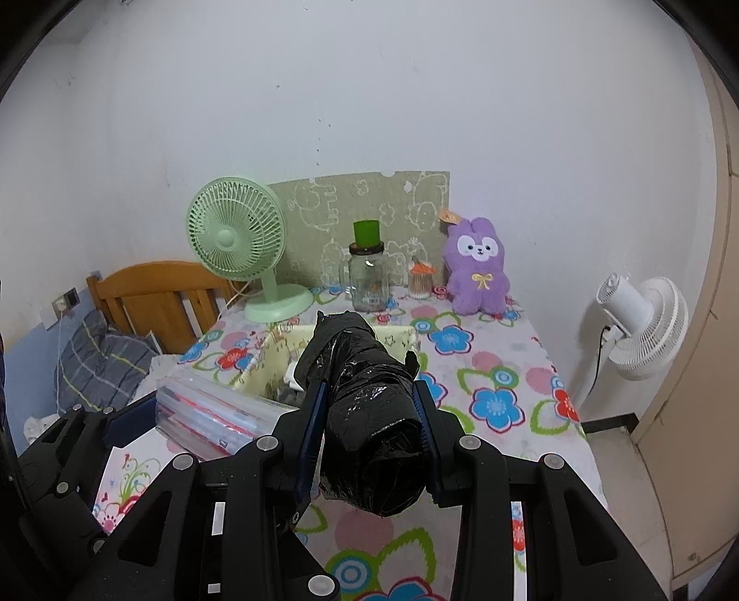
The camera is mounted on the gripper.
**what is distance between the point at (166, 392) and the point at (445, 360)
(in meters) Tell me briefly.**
Between the point at (166, 392) and the point at (445, 360), the distance is 0.402 m.

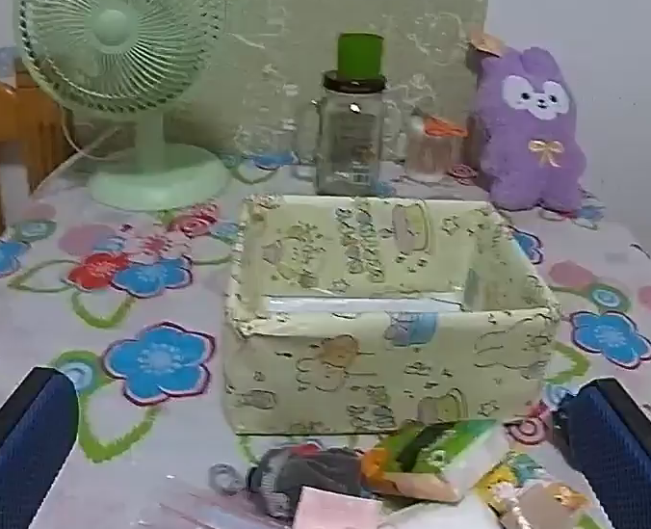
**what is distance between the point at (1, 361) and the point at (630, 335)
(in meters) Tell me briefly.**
Between the point at (1, 361) and the point at (630, 335), the distance is 0.519 m.

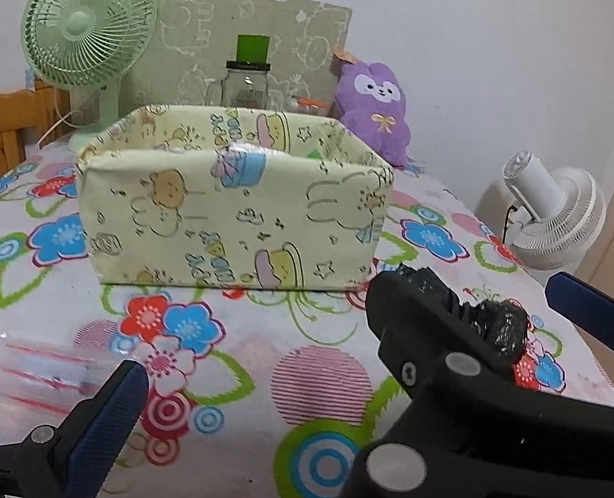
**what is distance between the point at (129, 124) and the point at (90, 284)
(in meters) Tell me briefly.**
Between the point at (129, 124) and the point at (90, 284), the distance is 0.134 m.

